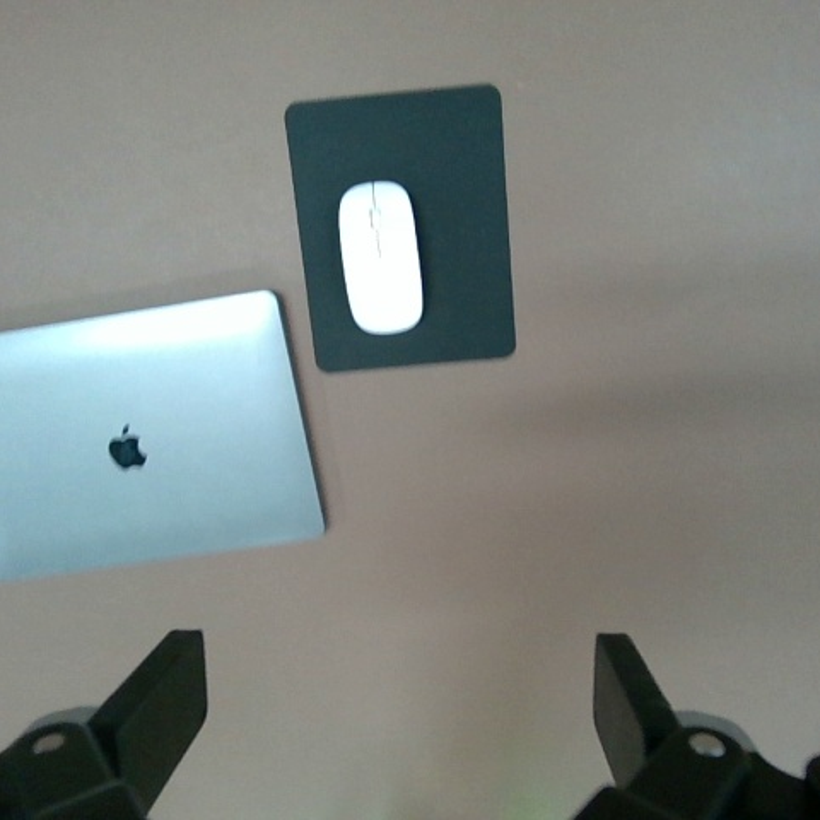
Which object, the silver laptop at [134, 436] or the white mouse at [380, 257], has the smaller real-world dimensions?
white mouse
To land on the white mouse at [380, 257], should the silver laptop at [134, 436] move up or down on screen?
up
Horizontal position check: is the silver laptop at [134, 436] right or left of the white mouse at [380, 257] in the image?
left
